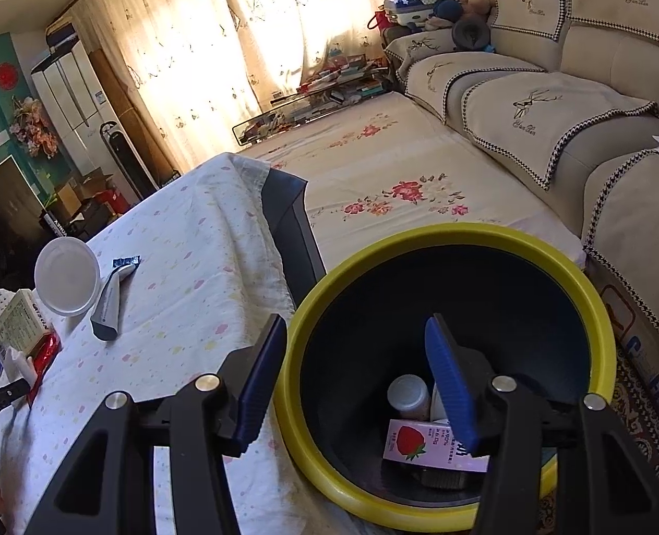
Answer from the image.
- what is distance of the spot at pixel (322, 470) to the camera
Answer in millimetres.
= 158
- I'd like the distance from the camera to the spot at pixel (227, 301). Answer in millimetres.
= 219
- The spot at pixel (307, 160) is how far from the camera, in millimetres?
= 1641
